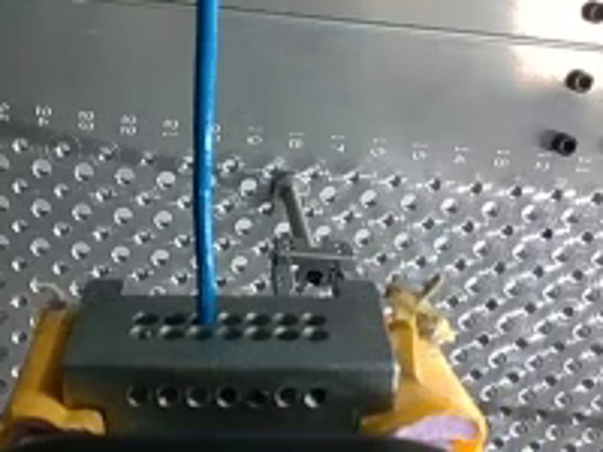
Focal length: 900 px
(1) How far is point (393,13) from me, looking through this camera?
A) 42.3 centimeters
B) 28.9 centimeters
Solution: A) 42.3 centimeters
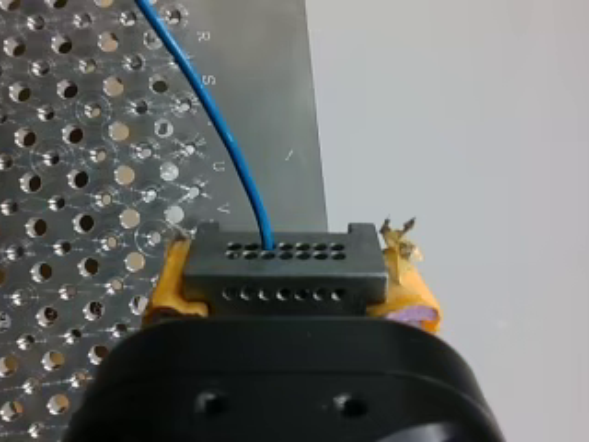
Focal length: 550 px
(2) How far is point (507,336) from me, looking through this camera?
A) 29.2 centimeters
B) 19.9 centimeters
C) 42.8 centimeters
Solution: A) 29.2 centimeters
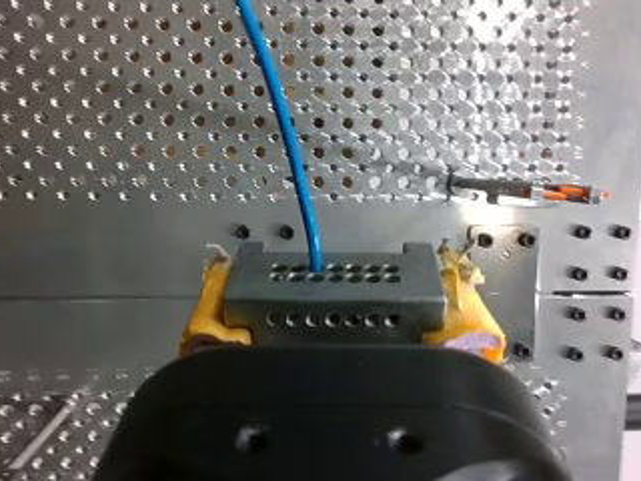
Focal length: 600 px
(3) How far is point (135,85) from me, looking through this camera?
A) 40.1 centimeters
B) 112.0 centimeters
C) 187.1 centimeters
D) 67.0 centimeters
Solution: A) 40.1 centimeters
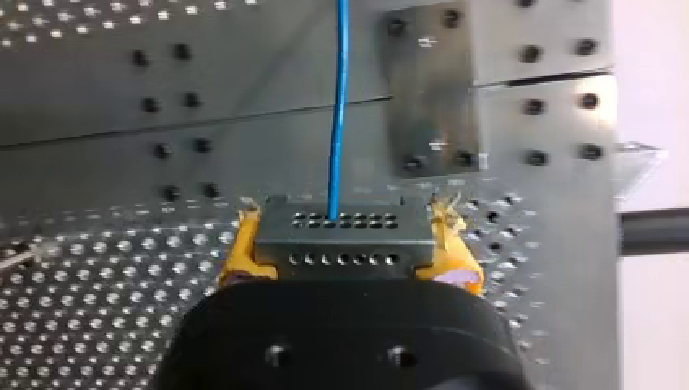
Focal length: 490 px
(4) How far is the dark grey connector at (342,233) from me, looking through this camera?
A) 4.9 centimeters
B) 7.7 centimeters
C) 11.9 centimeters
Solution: C) 11.9 centimeters
